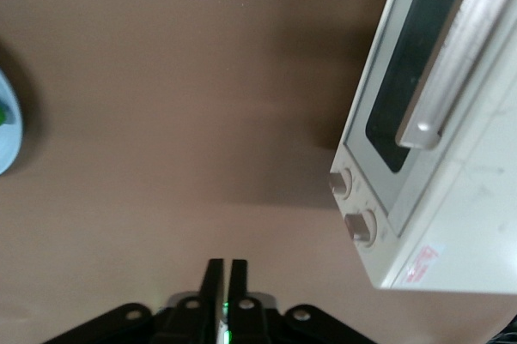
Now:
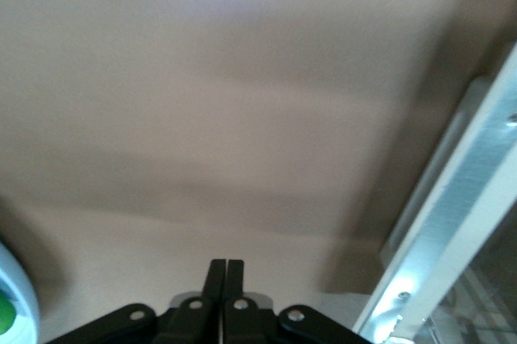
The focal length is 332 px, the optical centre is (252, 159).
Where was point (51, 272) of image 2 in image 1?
[24, 87]
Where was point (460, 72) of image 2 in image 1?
out of view
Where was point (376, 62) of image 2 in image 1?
out of view
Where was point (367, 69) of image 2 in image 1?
out of view
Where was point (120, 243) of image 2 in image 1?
[65, 57]
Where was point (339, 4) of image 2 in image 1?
out of view
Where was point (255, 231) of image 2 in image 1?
[149, 41]
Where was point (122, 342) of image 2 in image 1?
on the gripper
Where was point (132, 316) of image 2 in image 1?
on the gripper
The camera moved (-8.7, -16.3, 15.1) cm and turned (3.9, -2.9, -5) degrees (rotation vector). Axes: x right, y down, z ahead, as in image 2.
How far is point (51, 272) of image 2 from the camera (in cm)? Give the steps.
In image 1: (24, 87)
Lens distortion: small
Without the rotation = (24, 87) rotated by (-3.9, 2.9, 5) degrees = (57, 94)
Shift in y = 94 − 272 = -178 px
Pixels from centre = 94 − 159 = -65 px
Depth = (focal length × move down − pixels from centre × move ahead) ÷ shift = (332 × (-16.3) − (-65) × 15.1) ÷ (-178) = (-5411.6 − (-981.5)) ÷ (-178) = -4430.1 ÷ (-178) = 24.9 cm
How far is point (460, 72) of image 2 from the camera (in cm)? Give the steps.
In image 1: out of view, so can't triangulate
Depth by eye ≈ 17.3 cm
